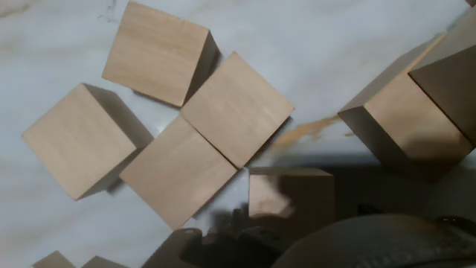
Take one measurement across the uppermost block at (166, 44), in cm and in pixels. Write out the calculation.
Physical size ≈ 4.8 cm
Edge pixels: (149, 95), (177, 17)
Size in the image = √((177 − 149)² + (95 − 17)²) = 83 px
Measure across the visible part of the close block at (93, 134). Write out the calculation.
Physical size ≈ 6.4 cm
Edge pixels: (50, 172), (127, 106)
Size in the image = √((127 − 50)² + (172 − 106)²) = 101 px
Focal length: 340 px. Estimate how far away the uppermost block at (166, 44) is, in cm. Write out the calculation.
Depth = focal length × physical size ÷ size in the image = 340 × 4.8 ÷ 83 = 19.7 cm
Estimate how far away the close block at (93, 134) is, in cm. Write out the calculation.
Depth = focal length × physical size ÷ size in the image = 340 × 6.4 ÷ 101 = 21.5 cm
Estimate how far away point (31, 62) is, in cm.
24.5
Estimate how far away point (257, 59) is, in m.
0.242
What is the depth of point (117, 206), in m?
0.246
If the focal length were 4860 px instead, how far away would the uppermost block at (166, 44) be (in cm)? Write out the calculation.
Depth = focal length × physical size ÷ size in the image = 4860 × 4.8 ÷ 83 = 281.1 cm
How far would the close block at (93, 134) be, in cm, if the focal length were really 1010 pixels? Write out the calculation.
Depth = focal length × physical size ÷ size in the image = 1010 × 6.4 ÷ 101 = 64.0 cm
